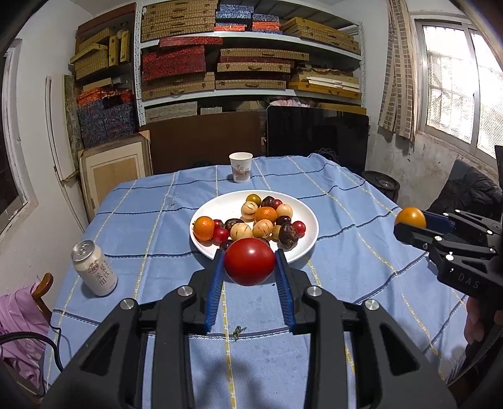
A list of the two items meant to run from right to left was accidentally written left to right. Which item heads that mistaken list, the orange-yellow tomato at (x=411, y=216) or the paper cup?
the paper cup
If the paper cup slid into the orange-yellow tomato at (x=411, y=216), which way would the orange-yellow tomato at (x=411, y=216) get knocked from the camera's view, left or right?
right
A slot cut to match the width of the red tomato at (x=248, y=261) is used for the paper cup. Is the slot too narrow or too wide for it?
too narrow
Suppose the photo is turned upside down. Does the paper cup end up nearer the top than the red tomato at (x=248, y=261)?
no
Judging sizes from this photo as if everything were the same distance away, would you overestimate or underestimate the size of the paper cup relative to the red tomato at (x=248, y=261)?
underestimate
